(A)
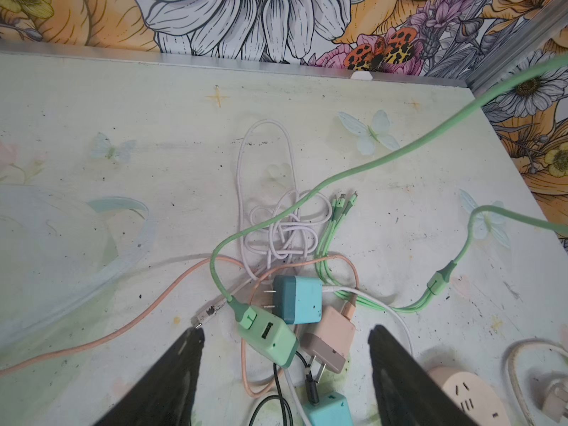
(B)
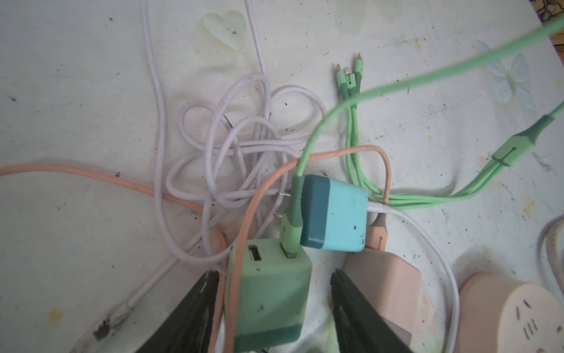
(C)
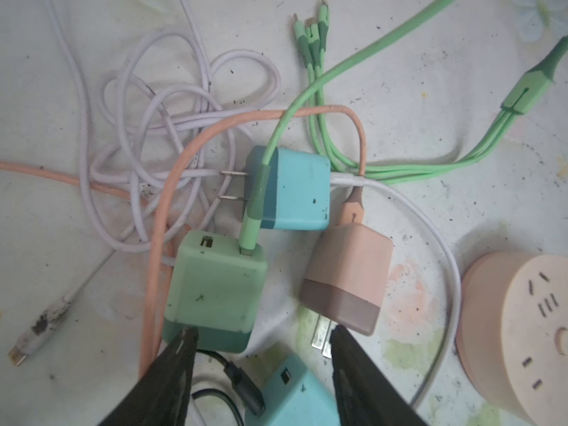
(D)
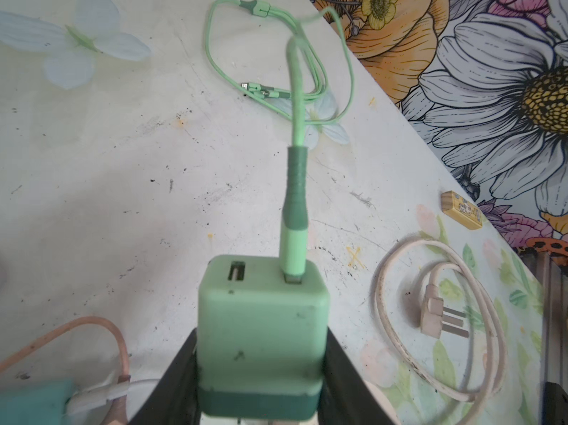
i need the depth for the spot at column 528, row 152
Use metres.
Roughly 0.402 m.

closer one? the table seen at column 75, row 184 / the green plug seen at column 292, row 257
The green plug.

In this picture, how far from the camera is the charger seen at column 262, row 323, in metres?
Roughly 0.071 m.

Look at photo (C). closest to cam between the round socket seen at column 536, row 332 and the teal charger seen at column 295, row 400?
The teal charger.

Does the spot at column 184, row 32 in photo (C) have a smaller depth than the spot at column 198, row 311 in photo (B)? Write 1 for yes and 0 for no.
0

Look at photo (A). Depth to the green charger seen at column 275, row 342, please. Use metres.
Roughly 0.202 m.

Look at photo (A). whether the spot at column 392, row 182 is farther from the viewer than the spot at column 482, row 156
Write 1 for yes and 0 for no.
0

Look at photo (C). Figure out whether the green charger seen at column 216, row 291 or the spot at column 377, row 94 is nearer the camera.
The green charger seen at column 216, row 291.

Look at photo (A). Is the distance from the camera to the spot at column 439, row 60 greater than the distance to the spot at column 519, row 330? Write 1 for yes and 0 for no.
1

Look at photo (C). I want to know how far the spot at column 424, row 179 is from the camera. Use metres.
Roughly 0.188 m.

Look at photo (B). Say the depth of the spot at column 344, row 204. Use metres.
Roughly 0.126 m.

